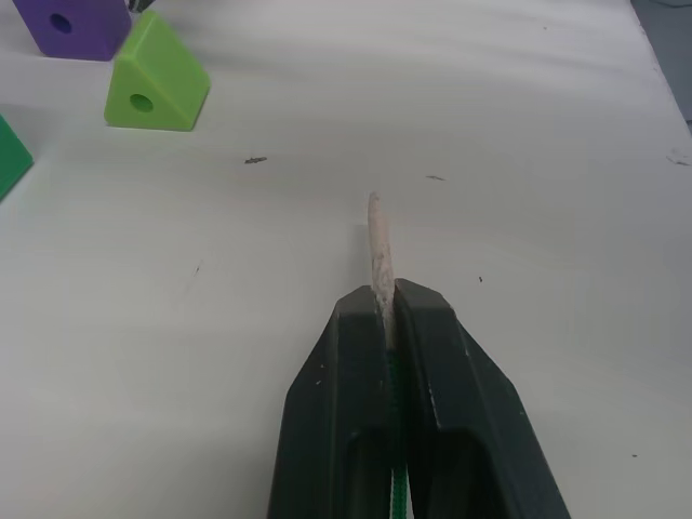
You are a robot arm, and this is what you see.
By my estimate, pixel (318, 281) is 11.5 centimeters from the camera.
A straight line from pixel (273, 334) to pixel (188, 298) would be 2.5 centimeters long.
The straight-line distance between pixel (318, 281) and pixel (295, 157) is 5.0 centimeters.
In camera coordinates, pixel (273, 334) has a depth of 10.6 centimeters.
Measured point to point, pixel (214, 227) and pixel (684, 177) are 15.7 centimeters apart.
Pixel (188, 298) appears at a camera distance of 11.1 centimeters.
Of the pair pixel (295, 157) and pixel (408, 475), the one farther out is pixel (295, 157).
From where the picture was taken, pixel (214, 227) is about 12.5 centimeters away.
